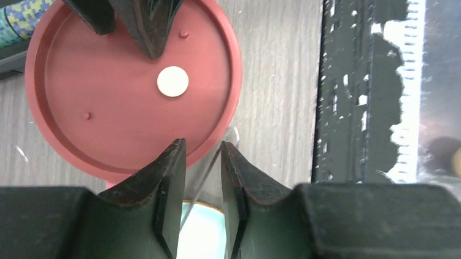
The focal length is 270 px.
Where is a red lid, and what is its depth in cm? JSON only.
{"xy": [110, 122], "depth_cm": 18.3}
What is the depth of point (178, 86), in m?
0.178
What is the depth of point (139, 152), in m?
0.181
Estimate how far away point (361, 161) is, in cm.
33.8
